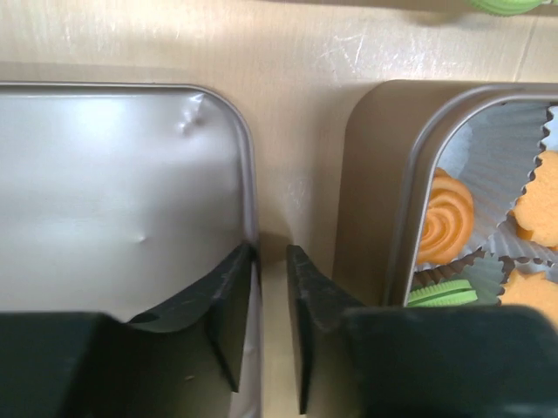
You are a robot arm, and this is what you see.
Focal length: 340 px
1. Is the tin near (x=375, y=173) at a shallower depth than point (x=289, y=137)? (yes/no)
Yes.
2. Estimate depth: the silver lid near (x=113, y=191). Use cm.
About 13.2 cm.
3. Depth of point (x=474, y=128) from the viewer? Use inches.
About 5.4 in.
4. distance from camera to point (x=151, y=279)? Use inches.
About 5.8 in.
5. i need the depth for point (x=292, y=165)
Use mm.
About 139 mm.
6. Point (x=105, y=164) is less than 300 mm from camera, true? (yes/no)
Yes.
